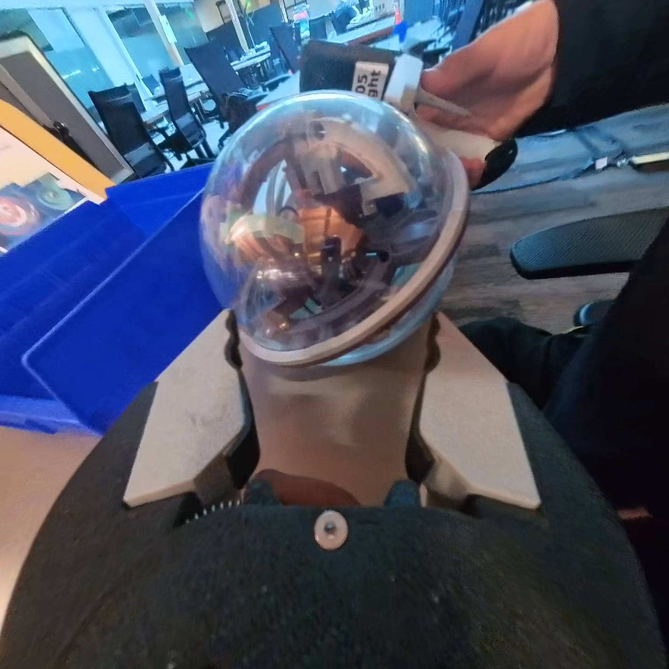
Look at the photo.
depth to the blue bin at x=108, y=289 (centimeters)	19
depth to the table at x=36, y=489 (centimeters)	22
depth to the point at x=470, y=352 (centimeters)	10
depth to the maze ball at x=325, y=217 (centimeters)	12
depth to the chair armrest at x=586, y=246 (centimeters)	33
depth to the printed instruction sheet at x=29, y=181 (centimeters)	36
